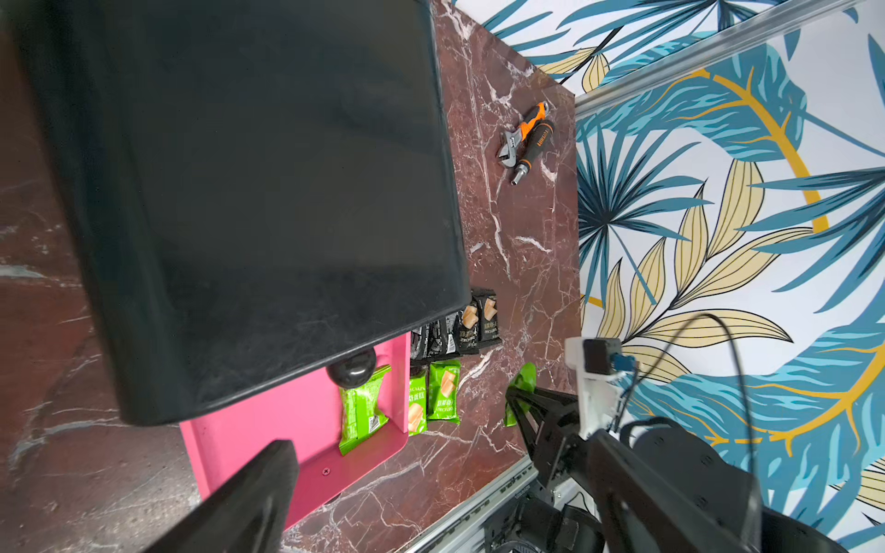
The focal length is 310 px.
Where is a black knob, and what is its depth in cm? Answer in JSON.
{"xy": [351, 371], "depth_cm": 18.5}
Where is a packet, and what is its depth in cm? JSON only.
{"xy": [444, 369], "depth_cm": 42.5}
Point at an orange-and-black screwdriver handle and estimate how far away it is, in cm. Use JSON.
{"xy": [542, 133], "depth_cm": 57.9}
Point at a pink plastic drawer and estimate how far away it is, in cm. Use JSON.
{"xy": [296, 411], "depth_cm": 29.0}
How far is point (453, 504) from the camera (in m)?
0.456
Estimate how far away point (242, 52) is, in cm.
13.0
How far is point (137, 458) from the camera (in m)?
0.239
